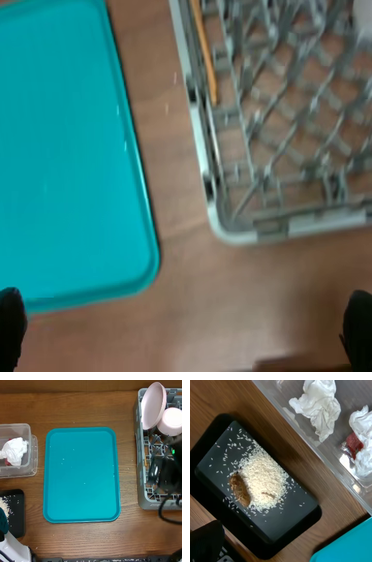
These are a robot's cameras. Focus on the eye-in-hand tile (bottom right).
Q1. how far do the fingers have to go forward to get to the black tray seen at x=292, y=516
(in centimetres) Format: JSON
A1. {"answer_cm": 21.2}

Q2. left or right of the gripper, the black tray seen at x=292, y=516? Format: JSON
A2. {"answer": "left"}

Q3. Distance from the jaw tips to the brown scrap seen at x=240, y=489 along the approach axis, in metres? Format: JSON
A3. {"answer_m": 0.221}

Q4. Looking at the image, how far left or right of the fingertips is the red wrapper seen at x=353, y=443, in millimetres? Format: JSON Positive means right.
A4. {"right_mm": 86}

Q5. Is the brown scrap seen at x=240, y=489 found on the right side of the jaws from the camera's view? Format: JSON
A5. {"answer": false}

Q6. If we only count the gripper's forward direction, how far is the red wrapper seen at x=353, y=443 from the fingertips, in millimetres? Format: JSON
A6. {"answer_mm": 197}

